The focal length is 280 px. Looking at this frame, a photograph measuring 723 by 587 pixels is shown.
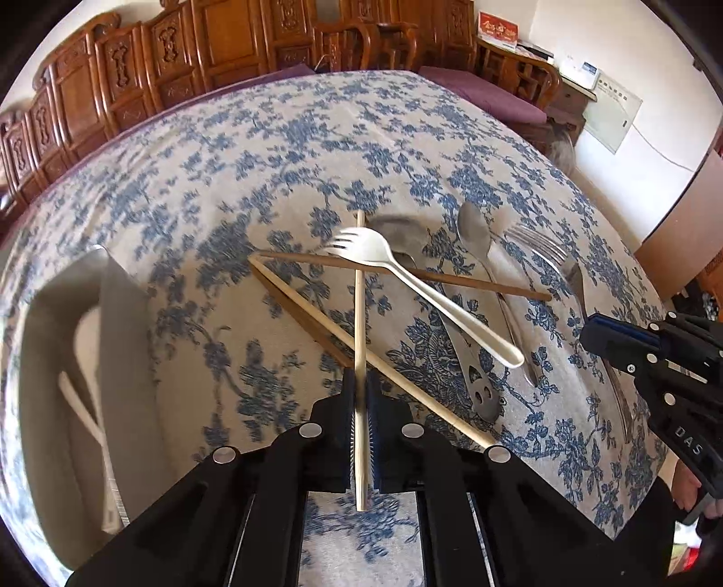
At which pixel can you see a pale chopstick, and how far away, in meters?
(359, 316), 0.151 meters

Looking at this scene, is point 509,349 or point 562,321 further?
point 562,321

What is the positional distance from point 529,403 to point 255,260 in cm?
20.6

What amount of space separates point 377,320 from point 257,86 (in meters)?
0.538

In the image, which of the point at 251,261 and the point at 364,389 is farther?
the point at 251,261

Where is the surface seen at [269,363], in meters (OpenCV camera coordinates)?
(-0.053, 0.032, 0.151)

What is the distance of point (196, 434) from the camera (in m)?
0.127

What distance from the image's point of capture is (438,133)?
290 millimetres

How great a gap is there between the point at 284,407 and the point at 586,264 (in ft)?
0.936

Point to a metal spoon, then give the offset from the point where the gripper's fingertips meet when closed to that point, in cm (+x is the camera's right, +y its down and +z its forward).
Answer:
(475, 235), offset (8.6, -8.9, 6.2)

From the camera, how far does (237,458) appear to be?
6.7cm

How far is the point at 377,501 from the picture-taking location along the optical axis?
11.7cm

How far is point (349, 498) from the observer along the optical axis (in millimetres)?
118

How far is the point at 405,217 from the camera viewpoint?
0.687ft

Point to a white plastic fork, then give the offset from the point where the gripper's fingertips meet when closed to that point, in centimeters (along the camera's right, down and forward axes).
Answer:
[407,280], offset (2.8, -5.1, 3.5)

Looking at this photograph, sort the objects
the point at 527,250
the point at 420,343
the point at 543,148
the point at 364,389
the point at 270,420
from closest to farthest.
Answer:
the point at 364,389
the point at 270,420
the point at 420,343
the point at 527,250
the point at 543,148

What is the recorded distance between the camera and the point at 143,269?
17.8 centimetres

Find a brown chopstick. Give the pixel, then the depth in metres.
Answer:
(475, 281), 0.184 metres

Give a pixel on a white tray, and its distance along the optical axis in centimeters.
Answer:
(122, 316), 12.3 centimeters

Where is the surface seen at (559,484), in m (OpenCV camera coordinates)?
(0.126, 0.113, 0.116)

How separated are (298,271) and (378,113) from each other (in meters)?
0.285

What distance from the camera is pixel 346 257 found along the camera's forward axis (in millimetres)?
183
